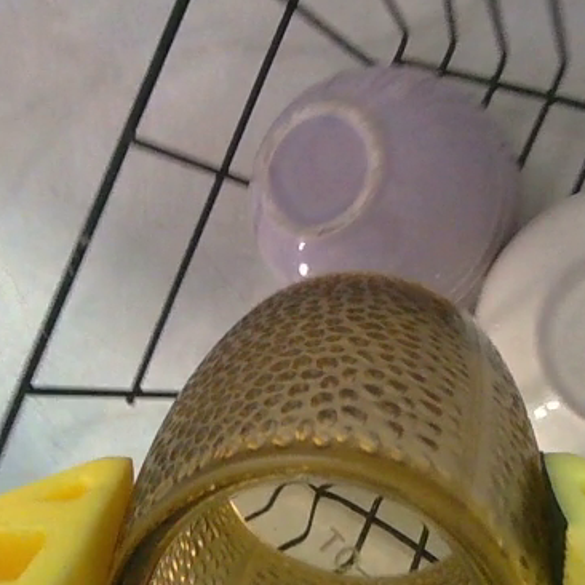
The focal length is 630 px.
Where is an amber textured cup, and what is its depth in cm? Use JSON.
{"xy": [354, 382], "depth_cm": 7.5}
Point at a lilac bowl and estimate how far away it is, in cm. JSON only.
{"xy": [386, 175], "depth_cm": 21.2}
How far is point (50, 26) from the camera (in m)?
0.482
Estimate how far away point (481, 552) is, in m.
0.067
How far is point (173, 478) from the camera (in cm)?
7.2
